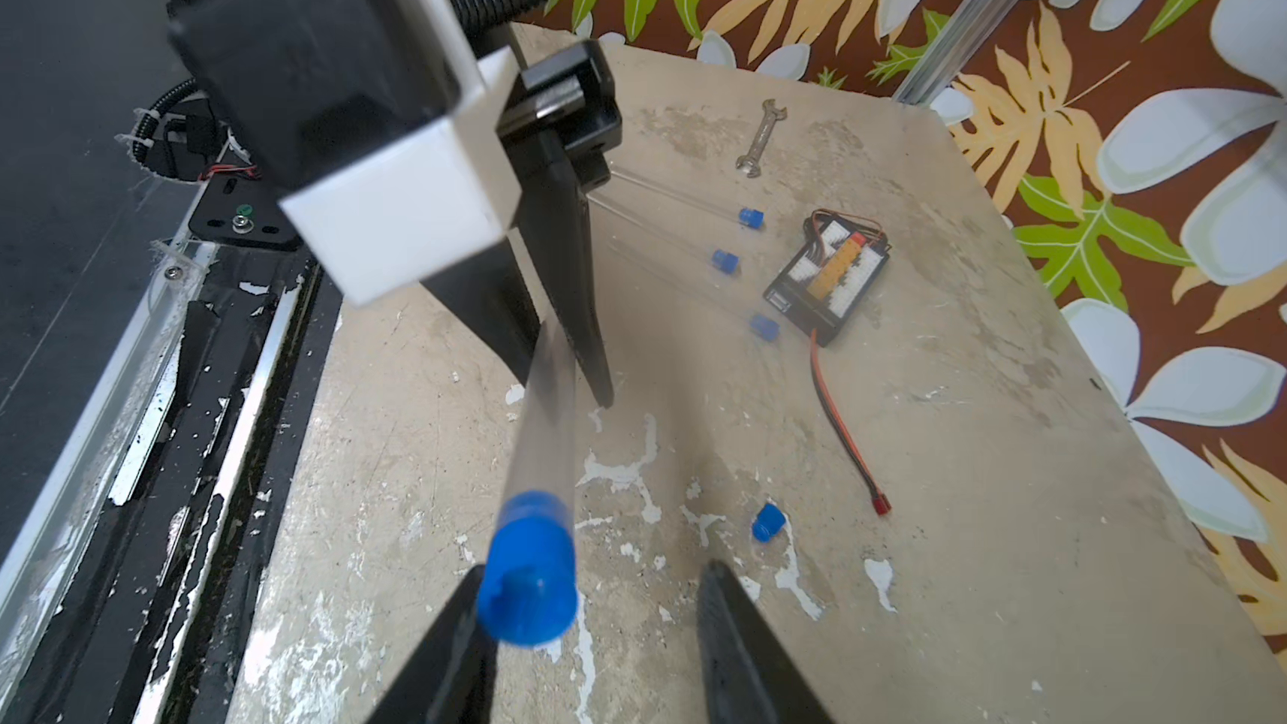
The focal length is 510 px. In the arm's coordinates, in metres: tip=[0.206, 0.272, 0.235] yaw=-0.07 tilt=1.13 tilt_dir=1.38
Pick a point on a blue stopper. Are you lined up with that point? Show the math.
Blue stopper: pixel (526, 589)
Spot straight below the gripper: (495, 670)
Error right in the picture ≈ -0.015 m (as if seen from straight overhead; perspective puts the point's pixel right of the landing spot)
Error up in the picture ≈ -0.003 m
Picture right, in the arm's axes = (cos(yaw), sin(yaw)) = (cos(-0.07), sin(-0.07)) = (0.998, -0.070)
Picture up, in the arm's axes = (-sin(yaw), cos(yaw)) = (0.070, 0.998)
Move = error right × picture right + error up × picture up = -0.015 × (0.998, -0.070) + (-0.003) × (0.070, 0.998) = (-0.015, -0.002) m
Goal = tip + move = (0.206, 0.272) + (-0.015, -0.002) = (0.191, 0.270) m
Distance to move = √((-0.015)² + (-0.002)²) = 0.015 m
Lined up (within 0.02 m)? 0.015 < 0.02, so yes
